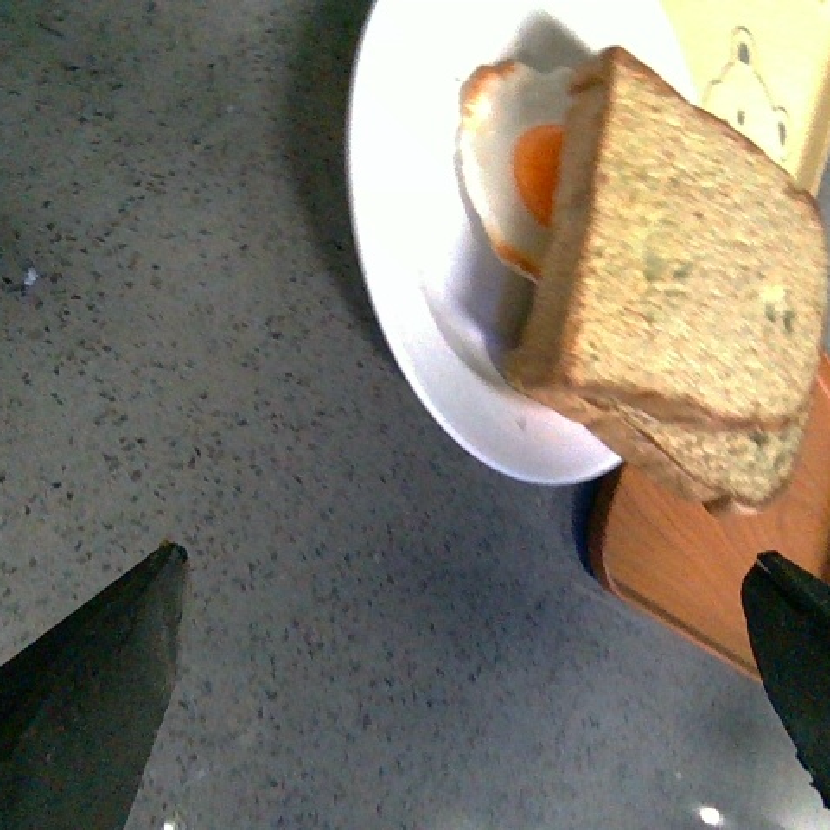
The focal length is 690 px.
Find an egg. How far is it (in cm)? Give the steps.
Position in the image: (528, 165)
Endpoints: (493, 249), (520, 62)
Apparent size = √((520 − 493)² + (249 − 62)²) = 189 px
True size ≈ 7.1 cm
Distance = focal length × true size / apparent size = 690 × 7.1 / 189 = 25.9 cm
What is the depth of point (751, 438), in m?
0.29
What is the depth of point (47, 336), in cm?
16.5
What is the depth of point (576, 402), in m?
0.23
